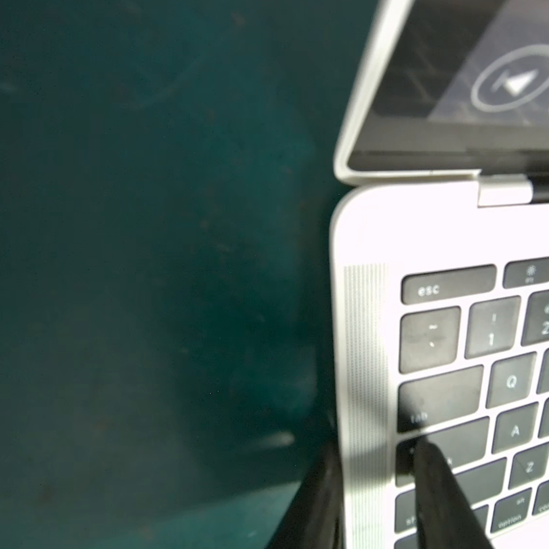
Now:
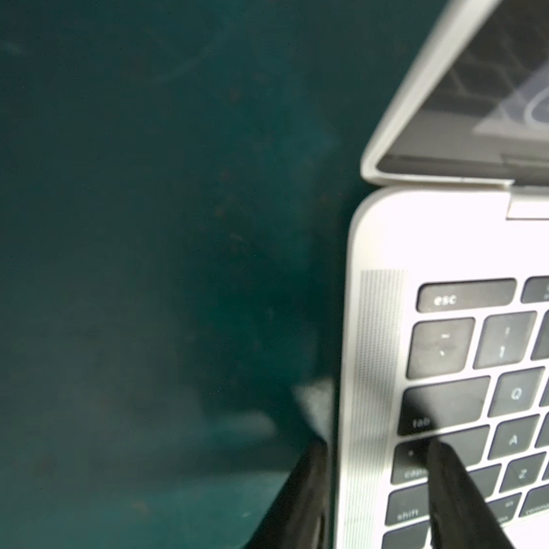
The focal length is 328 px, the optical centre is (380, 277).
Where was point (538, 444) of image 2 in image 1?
[541, 434]
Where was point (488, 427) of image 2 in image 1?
[488, 418]
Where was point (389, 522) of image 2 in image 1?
[398, 528]
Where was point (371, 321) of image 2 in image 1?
[358, 316]
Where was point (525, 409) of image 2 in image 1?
[522, 397]
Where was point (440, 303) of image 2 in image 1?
[424, 294]
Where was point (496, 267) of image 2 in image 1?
[475, 254]
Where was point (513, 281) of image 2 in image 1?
[493, 267]
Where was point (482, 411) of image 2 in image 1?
[480, 402]
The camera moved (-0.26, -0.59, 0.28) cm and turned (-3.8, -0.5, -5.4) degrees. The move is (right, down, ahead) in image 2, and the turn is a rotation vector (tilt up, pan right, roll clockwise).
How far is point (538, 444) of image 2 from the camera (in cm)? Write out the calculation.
In image 1: (541, 434)
Lens distortion: small, but non-square pixels can throw off triangulation
Depth by eye ≈ 11.2 cm
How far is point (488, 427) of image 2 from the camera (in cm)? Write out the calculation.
In image 1: (488, 418)
Lens distortion: small, but non-square pixels can throw off triangulation
Depth by eye ≈ 10.0 cm
